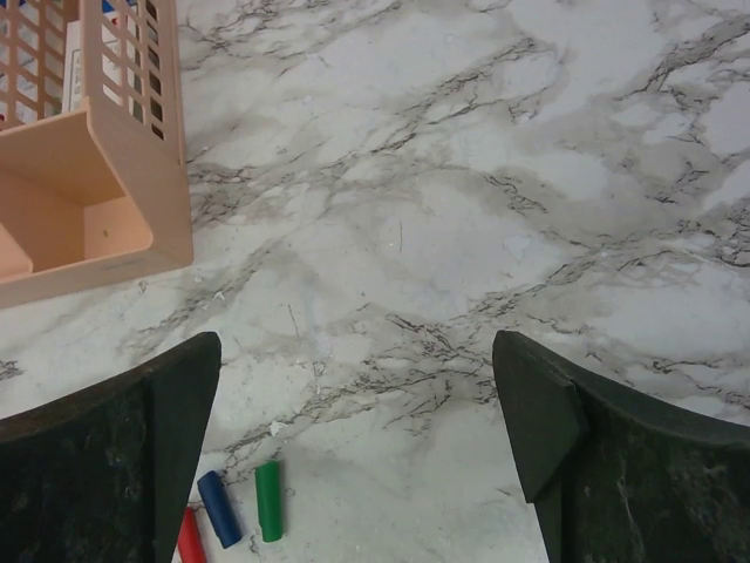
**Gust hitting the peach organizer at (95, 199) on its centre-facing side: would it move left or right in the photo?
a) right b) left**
b)

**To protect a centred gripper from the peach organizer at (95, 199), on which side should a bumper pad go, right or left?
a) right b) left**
b)

